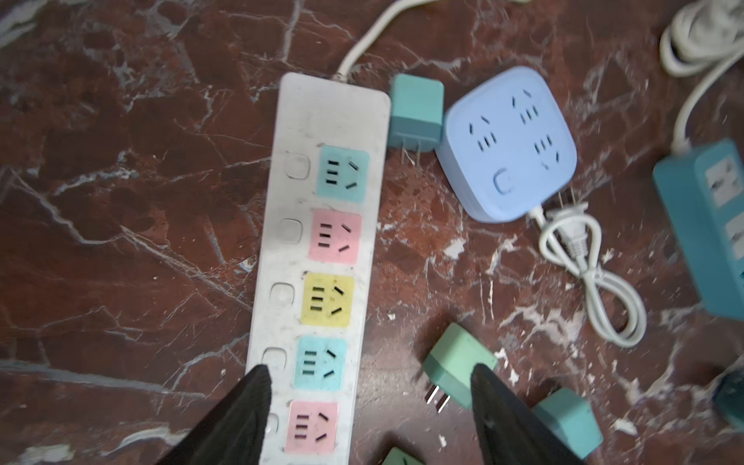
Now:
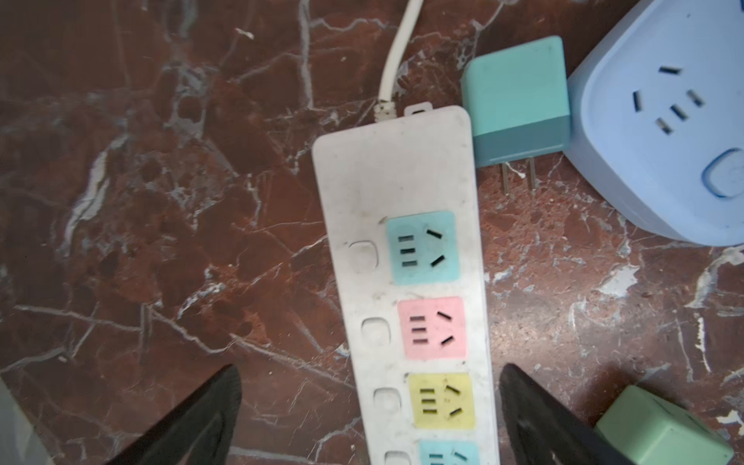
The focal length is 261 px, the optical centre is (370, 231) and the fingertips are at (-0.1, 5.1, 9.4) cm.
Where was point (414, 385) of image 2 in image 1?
[308, 283]
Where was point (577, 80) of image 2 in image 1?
[447, 109]
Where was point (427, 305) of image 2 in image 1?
[336, 217]
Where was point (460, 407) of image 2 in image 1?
[341, 306]
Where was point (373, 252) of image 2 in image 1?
[306, 165]
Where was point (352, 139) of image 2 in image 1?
[314, 82]
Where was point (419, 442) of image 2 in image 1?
[299, 338]
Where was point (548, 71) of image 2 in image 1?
[434, 97]
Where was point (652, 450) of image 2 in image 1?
[456, 357]
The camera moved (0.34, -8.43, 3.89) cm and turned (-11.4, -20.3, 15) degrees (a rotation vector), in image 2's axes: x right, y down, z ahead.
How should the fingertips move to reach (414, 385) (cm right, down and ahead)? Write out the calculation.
Match in image 1: (308, 283)
Lens distortion: small
Corrected for the turn = (308, 283) rotated by (11.4, 20.3, -15) degrees = (410, 232)
Shift in y = 232 - 385 = -153 px
Pixels from centre = 232 - 231 = 1 px
Depth = (focal length * move down - pixels from centre * move ahead) / shift = (261 * (-8.43) - 1 * 3.89) / (-153) = (-2200.23 - 3.89) / (-153) = -2204.12 / (-153) = 14.4 cm
Right of the camera ~ 2.4 cm
Down from the camera ~ 8.0 cm
Offset = (right, down, depth) - fingertips = (2.4, 8.0, 14.4) - (-0.1, 5.1, 9.4) = (2.5, 2.9, 5.0) cm
Would the fingertips close on that exact spot? no
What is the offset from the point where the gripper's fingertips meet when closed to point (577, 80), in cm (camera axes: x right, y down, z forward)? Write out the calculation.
Match in image 1: (447, 109)
Lens distortion: small
Corrected for the turn = (447, 109) rotated by (11.4, 20.3, -15) degrees = (527, -30)
Shift in y = -30 - 80 = -110 px
Pixels from centre = -30 - 231 = -261 px
Depth = (focal length * move down - pixels from centre * move ahead) / shift = (261 * (-8.43) - (-261) * 3.89) / (-110) = (-2200.23 - (-1015.29)) / (-110) = -1184.94 / (-110) = 10.8 cm
Right of the camera ~ 8.6 cm
Down from the camera ~ -5.9 cm
Offset = (right, down, depth) - fingertips = (8.6, -5.9, 10.8) - (-0.1, 5.1, 9.4) = (8.7, -11.0, 1.4) cm
Would the fingertips close on that exact spot? no
